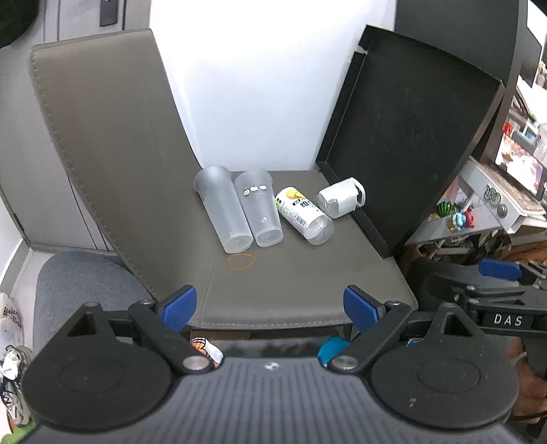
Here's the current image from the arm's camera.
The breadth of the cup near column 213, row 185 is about 6.7 cm.
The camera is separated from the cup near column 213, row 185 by 50.2 cm.
